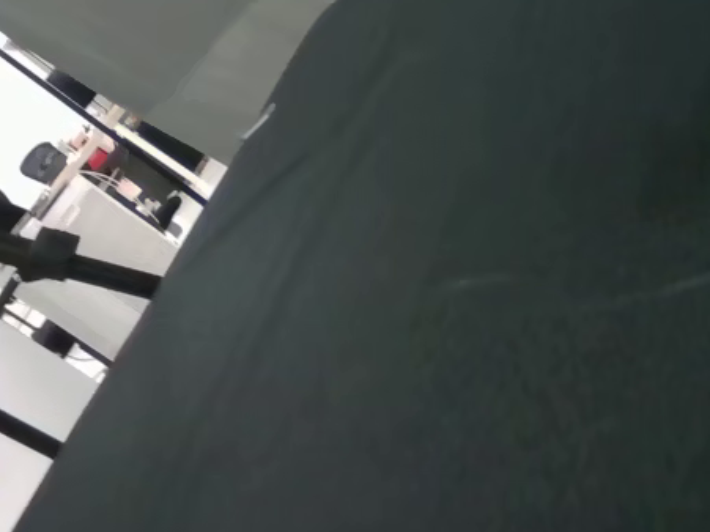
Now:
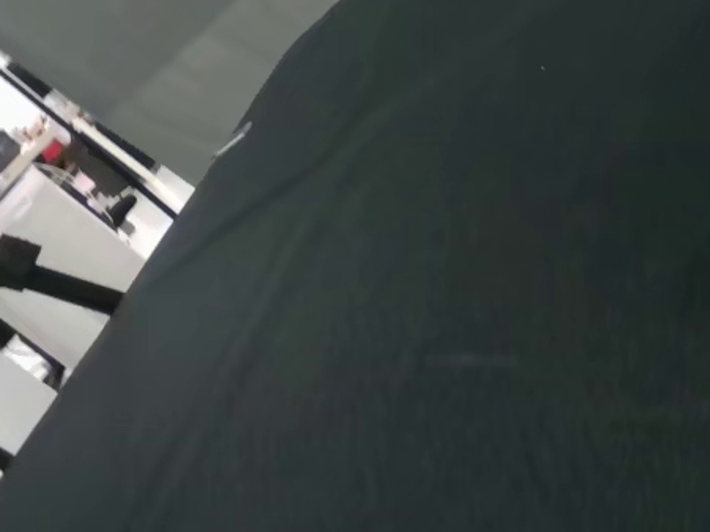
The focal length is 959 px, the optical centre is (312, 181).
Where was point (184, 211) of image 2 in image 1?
[215, 194]
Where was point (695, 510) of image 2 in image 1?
[656, 380]
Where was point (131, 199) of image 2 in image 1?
[176, 200]
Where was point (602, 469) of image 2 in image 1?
[577, 358]
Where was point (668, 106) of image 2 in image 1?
[644, 28]
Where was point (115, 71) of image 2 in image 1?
[148, 71]
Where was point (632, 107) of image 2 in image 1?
[612, 34]
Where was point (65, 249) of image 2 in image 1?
[114, 251]
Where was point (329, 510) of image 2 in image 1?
[343, 434]
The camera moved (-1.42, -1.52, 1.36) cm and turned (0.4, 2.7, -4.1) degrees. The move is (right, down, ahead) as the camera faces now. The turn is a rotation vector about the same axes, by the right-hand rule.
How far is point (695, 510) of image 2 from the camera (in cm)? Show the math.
Match in image 1: (656, 380)
Lens distortion: small
Corrected for the turn = (656, 380) rotated by (-0.4, -2.7, 4.1) degrees = (591, 406)
Parallax in x = 591 - 695 = -104 px
Pixels from centre = 591 - 312 = 279 px
Depth = (focal length · move right - pixels from centre · move ahead) / parallax = (959 · (-1.42) - 279 · 1.36) / (-104) = (-1361.78 - 379.44) / (-104) = -1741.22 / (-104) = 16.7 cm
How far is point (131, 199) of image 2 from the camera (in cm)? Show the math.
Match in image 1: (176, 200)
Lens distortion: small
Corrected for the turn = (176, 200) rotated by (-0.4, -2.7, 4.1) degrees = (128, 195)
Parallax in y = 195 - 199 = -4 px, too small to triangulate
Depth by eye ≈ 322.2 cm
